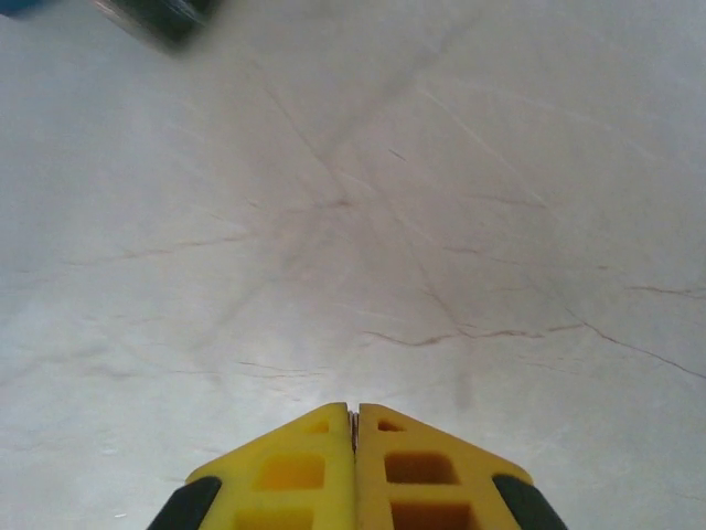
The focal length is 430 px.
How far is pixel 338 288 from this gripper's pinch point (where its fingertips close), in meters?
0.07

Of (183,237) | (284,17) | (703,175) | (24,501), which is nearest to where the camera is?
(703,175)

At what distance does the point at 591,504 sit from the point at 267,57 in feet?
0.59

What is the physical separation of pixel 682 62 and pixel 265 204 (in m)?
0.13

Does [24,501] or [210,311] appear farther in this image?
[24,501]

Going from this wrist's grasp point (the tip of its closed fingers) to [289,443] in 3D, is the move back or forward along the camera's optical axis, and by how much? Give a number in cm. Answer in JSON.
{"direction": "back", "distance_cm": 1.9}

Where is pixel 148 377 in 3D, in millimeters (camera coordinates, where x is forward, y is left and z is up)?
(185, 86, -47)

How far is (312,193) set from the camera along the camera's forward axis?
149 millimetres

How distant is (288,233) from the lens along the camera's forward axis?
154 millimetres

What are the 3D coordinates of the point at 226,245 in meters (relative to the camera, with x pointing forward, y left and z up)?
(0.163, 0.046, 0.008)

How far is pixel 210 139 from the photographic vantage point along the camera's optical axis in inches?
6.29

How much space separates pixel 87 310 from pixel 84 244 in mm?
30

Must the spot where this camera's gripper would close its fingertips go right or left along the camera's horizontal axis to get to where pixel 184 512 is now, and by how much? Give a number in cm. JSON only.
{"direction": "left", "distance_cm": 2.3}

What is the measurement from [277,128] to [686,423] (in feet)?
0.51

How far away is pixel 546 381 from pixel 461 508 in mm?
88

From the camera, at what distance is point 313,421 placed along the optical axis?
0.08m

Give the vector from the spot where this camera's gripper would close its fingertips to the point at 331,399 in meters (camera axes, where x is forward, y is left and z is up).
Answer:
(0.065, 0.007, -0.013)

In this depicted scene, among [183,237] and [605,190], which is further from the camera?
[183,237]

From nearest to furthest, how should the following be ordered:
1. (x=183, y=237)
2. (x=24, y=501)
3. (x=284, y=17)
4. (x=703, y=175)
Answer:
1. (x=703, y=175)
2. (x=284, y=17)
3. (x=183, y=237)
4. (x=24, y=501)

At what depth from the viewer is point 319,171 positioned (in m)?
0.15

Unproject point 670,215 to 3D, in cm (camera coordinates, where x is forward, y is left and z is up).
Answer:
(11.7, -8.8, 1.4)

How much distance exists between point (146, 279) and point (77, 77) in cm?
8.7

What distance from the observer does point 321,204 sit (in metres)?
0.15

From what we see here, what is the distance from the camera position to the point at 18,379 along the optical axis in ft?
0.70

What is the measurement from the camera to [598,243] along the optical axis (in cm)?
12.3

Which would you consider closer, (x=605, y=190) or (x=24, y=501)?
(x=605, y=190)

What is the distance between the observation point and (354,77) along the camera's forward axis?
0.14m
